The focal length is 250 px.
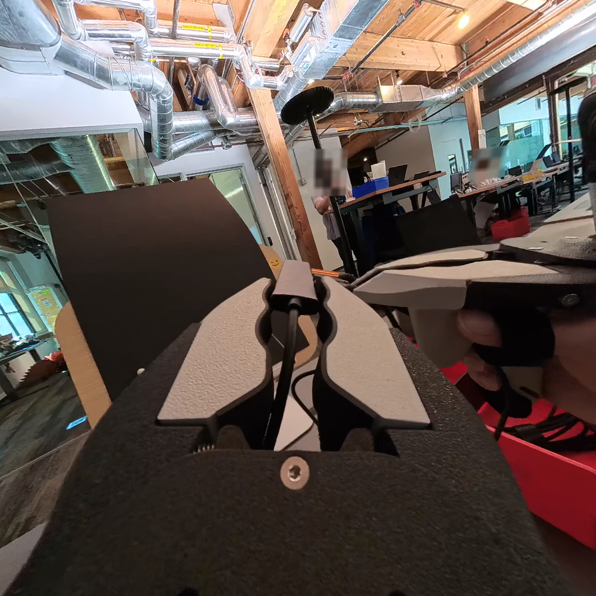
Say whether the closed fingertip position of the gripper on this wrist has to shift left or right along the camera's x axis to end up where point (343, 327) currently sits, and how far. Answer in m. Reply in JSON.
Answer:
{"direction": "right", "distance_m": 0.018}

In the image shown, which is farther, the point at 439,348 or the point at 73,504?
the point at 439,348

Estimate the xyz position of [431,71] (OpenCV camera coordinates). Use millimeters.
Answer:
(2600, -4390, 4854)

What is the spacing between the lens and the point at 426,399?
6.8 centimetres

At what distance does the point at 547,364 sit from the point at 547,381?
1.2cm

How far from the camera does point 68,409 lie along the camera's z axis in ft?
9.676

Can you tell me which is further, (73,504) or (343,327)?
(343,327)

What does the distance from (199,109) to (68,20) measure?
180.8 centimetres

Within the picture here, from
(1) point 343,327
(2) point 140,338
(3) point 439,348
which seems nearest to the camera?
(1) point 343,327

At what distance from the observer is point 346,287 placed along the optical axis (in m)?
0.157

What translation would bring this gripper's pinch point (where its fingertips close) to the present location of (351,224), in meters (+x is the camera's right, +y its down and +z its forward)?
(0.611, -0.824, 2.705)

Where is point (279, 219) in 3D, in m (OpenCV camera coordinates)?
(-0.360, -1.562, 4.963)

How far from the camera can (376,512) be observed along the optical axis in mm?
44

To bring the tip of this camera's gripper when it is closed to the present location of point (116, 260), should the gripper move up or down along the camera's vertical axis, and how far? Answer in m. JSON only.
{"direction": "up", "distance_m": 0.049}

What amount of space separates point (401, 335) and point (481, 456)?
0.040 metres

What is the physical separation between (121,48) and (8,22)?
787 millimetres

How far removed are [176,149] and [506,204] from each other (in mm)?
5047

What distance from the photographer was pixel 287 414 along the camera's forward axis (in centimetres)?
49.9

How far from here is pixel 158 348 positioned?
0.360 meters

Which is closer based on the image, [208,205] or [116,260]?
[116,260]

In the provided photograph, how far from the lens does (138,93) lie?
2.510 meters

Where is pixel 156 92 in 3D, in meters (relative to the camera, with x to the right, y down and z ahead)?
(-1.247, -1.813, 2.205)

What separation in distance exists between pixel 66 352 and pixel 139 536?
0.395 metres

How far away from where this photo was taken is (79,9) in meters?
2.028

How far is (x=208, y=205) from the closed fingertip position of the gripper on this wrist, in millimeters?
433

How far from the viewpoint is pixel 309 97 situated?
1719 mm

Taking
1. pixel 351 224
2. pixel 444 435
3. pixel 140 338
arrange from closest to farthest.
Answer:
1. pixel 444 435
2. pixel 140 338
3. pixel 351 224
